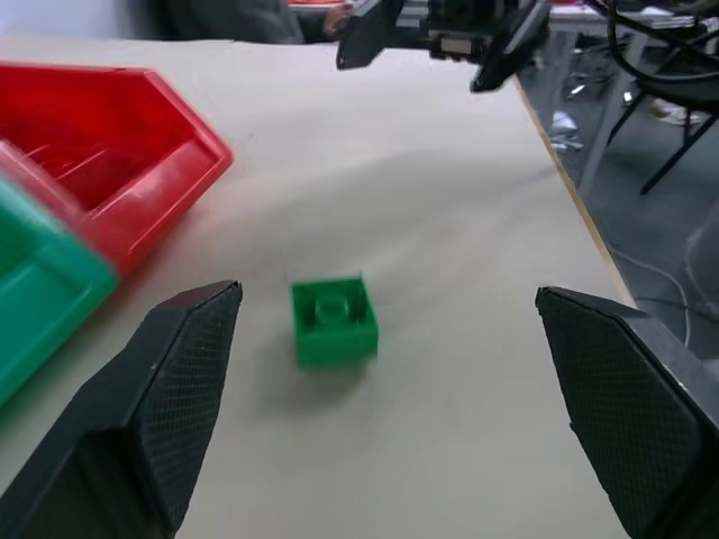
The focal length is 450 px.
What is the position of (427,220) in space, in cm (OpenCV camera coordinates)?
(4.2, -3.1, 26.8)

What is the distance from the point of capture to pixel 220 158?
10.40 inches

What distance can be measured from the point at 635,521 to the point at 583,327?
0.107 ft

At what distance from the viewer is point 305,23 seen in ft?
3.360

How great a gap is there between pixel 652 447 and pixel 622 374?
0.011 meters

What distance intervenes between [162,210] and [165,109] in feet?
0.273

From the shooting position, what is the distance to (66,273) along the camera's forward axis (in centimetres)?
16.7

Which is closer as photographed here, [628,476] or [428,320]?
[628,476]

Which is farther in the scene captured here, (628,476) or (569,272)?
(569,272)

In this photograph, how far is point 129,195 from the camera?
20.7 cm

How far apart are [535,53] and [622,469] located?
0.724 ft

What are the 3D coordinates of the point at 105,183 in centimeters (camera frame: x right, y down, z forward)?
(-12.3, -4.3, 21.4)

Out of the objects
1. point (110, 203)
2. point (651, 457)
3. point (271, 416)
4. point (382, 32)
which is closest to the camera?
point (651, 457)

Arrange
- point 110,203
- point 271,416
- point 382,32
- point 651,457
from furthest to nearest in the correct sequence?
point 382,32
point 110,203
point 271,416
point 651,457

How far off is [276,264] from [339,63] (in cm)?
12.7

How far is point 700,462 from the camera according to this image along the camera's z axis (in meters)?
0.057

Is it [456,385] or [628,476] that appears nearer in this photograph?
[628,476]

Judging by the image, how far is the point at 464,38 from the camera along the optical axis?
0.258 metres

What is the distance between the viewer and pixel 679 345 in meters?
0.068

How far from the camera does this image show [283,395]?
0.168 meters

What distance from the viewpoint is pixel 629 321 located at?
74 millimetres

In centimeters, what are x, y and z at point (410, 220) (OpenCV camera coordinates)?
(3.2, -3.1, 26.8)

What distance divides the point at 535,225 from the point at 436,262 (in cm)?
7.4
